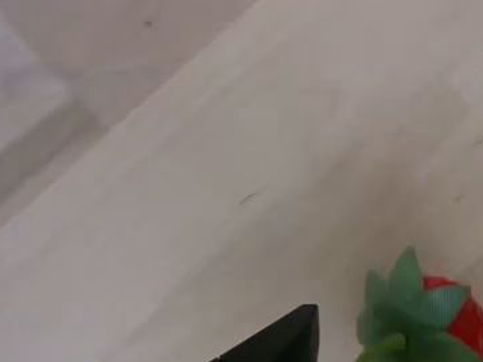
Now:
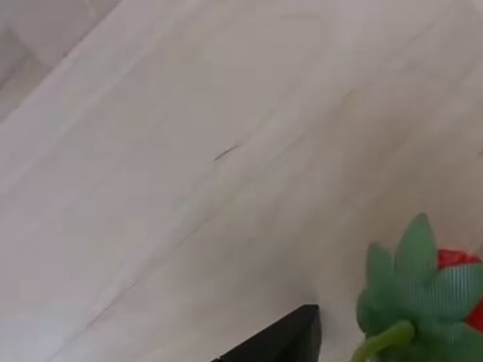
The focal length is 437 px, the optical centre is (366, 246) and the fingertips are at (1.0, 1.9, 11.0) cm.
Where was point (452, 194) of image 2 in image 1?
[434, 231]
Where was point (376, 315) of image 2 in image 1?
[372, 327]
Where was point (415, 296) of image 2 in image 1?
[405, 313]
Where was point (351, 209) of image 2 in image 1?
[351, 242]
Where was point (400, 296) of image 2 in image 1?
[393, 313]
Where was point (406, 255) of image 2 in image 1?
[398, 280]
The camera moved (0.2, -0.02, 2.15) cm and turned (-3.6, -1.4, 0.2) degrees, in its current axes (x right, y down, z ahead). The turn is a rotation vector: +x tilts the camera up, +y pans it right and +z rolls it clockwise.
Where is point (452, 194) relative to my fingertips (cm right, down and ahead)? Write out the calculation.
In image 1: (434, 231)
Lens distortion: small
With the camera's turn undone = (434, 231) rotated by (3.6, 1.4, -0.2) degrees = (445, 203)
Parallax in y = 203 - 194 = 9 px, too small to triangulate
Depth ≈ 10.1 cm
Right of the camera = (x - centre x) · depth / focal length = (452 - 366) · 10.1 / 437 = 2.0 cm
Down from the camera = (y - centre y) · depth / focal length = (194 - 246) · 10.1 / 437 = -1.2 cm
Offset = (right, down, depth) - fingertips = (2.0, -1.2, 10.1) - (1.0, 1.9, 11.0) = (1.0, -3.1, -0.9) cm
Between the fingers? no
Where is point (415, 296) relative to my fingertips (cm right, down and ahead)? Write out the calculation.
In image 1: (405, 313)
Lens distortion: small
With the camera's turn undone = (405, 313) rotated by (3.6, 1.4, -0.2) degrees = (416, 285)
Parallax in y = 285 - 296 = -11 px
Pixels from centre = 285 - 246 = 39 px
Depth = (focal length · move down - pixels from centre · move ahead) / parallax = (437 · (-0.02) - 39 · 2.15) / (-11) = (-8.74 - 83.85) / (-11) = -92.59 / (-11) = 8.4 cm
Right of the camera = (x - centre x) · depth / focal length = (415 - 366) · 8.4 / 437 = 0.9 cm
Down from the camera = (y - centre y) · depth / focal length = (296 - 246) · 8.4 / 437 = 1.0 cm
Offset = (right, down, depth) - fingertips = (0.9, 1.0, 8.4) - (1.0, 1.9, 11.0) = (-0.1, -0.9, -2.6) cm
Between the fingers? maybe
